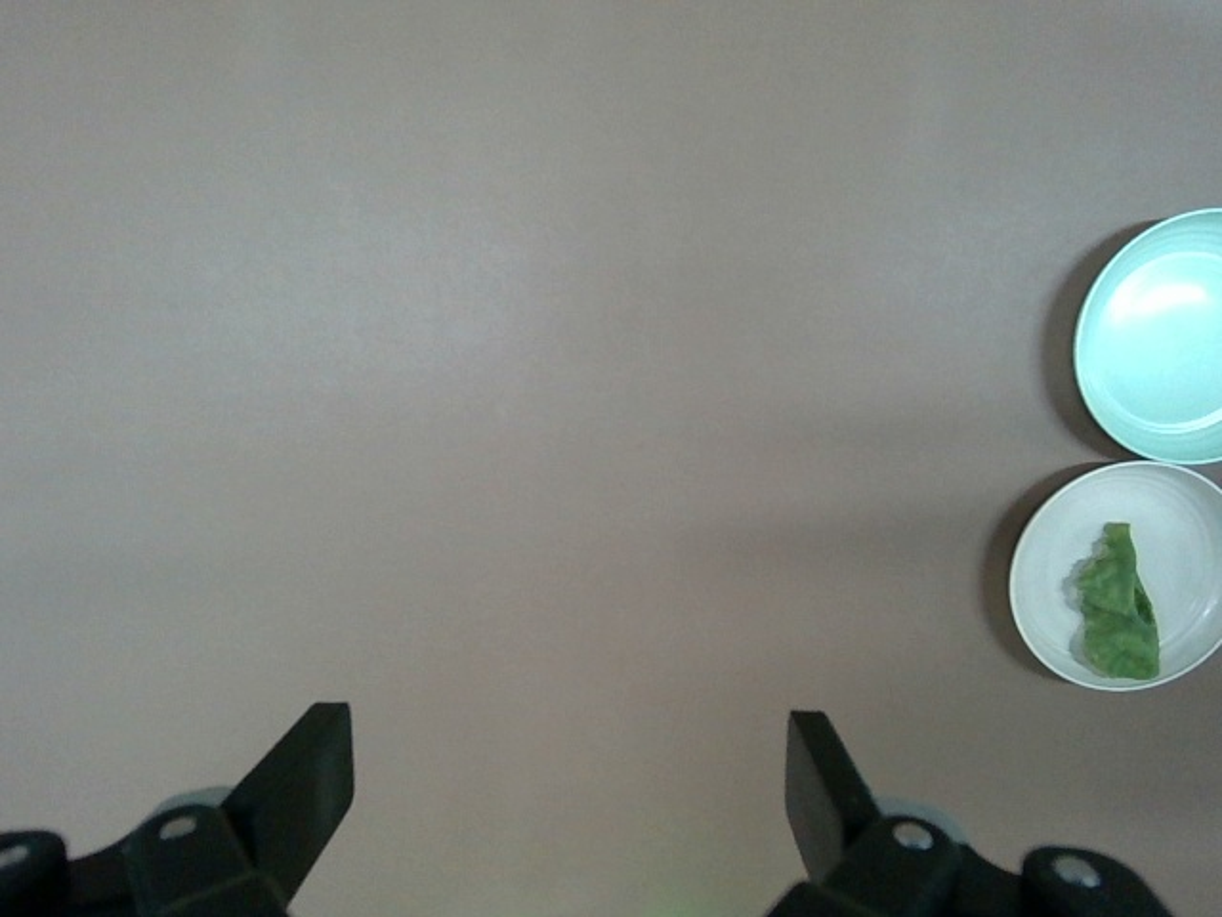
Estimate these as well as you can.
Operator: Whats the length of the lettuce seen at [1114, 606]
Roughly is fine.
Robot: 13 cm
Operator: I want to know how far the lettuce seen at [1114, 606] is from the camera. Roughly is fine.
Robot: 60 cm
